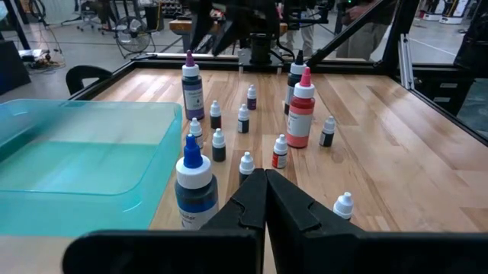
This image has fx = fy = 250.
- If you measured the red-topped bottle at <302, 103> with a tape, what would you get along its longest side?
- Approximately 11.8cm.
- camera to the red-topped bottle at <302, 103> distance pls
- Around 34.4cm.
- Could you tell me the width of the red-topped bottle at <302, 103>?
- Something like 3.2cm.
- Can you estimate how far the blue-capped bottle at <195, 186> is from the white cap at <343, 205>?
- Around 14.3cm, point to point.
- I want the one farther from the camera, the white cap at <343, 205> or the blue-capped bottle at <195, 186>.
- Farther: the white cap
